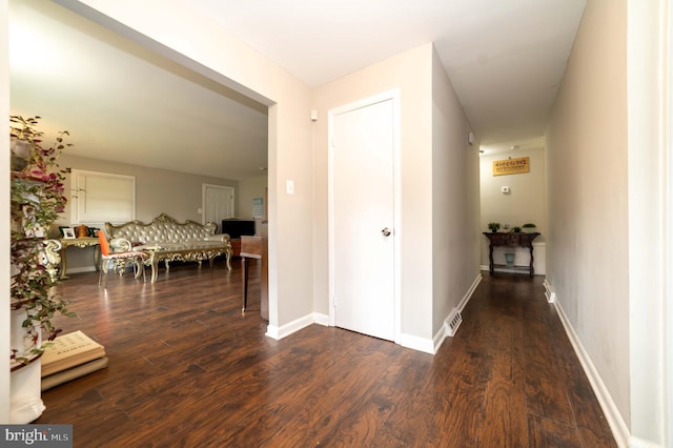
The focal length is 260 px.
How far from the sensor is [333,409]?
136cm

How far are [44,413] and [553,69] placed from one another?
4470 millimetres

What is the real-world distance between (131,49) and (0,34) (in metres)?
1.30

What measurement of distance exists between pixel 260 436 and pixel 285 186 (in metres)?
1.73

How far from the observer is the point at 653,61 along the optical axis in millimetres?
1034

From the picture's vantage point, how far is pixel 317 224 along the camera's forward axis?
2.59 metres

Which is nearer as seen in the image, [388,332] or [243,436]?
[243,436]

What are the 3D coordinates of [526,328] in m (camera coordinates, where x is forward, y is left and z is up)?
(2.37, -1.77, -0.97)

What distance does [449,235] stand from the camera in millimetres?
2520

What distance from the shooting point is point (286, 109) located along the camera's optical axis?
2.33 m

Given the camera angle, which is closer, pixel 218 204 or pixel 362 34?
pixel 362 34

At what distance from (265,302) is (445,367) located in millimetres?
1711

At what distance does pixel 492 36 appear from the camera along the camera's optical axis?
1.95 meters

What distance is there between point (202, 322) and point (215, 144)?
10.9ft

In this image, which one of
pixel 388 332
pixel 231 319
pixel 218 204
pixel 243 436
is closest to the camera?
pixel 243 436

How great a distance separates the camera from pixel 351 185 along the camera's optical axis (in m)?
2.35

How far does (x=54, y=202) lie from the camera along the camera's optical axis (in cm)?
139

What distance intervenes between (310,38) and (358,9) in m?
0.43

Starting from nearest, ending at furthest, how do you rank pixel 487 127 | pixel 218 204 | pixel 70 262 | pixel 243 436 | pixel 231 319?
1. pixel 243 436
2. pixel 231 319
3. pixel 487 127
4. pixel 70 262
5. pixel 218 204

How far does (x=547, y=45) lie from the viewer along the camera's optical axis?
2080 mm

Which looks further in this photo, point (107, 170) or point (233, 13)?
point (107, 170)

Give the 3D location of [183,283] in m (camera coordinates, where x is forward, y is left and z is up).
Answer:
(4.33, 2.60, -1.01)

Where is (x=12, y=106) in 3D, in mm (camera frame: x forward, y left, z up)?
(3053, 3881, 1403)
